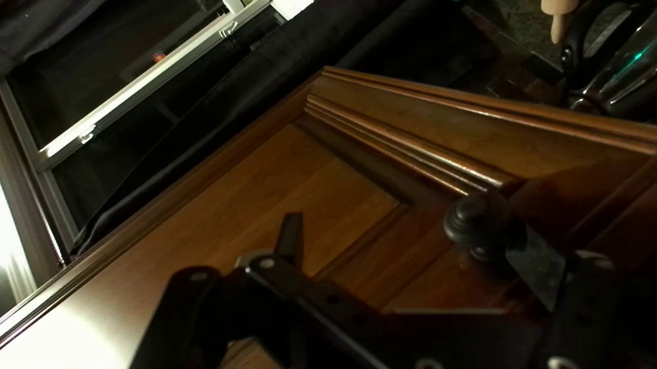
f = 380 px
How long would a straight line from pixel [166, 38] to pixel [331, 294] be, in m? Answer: approx. 1.572 m
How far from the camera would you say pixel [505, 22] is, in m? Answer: approx. 0.914 m
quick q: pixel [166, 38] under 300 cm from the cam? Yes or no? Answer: yes
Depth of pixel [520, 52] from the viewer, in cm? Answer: approx. 92.6 cm
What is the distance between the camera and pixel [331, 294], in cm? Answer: approx. 9.3 cm
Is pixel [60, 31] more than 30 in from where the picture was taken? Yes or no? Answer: yes
